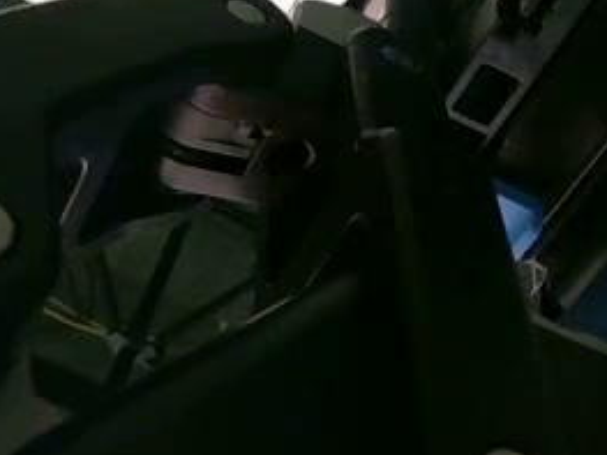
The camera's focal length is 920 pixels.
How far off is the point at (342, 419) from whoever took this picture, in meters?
0.075

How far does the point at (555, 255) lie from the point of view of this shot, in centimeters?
13.0

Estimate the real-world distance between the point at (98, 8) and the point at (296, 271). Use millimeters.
36

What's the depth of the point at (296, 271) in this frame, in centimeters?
10.5

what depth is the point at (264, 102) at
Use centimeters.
11.0

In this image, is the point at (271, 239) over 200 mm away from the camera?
no

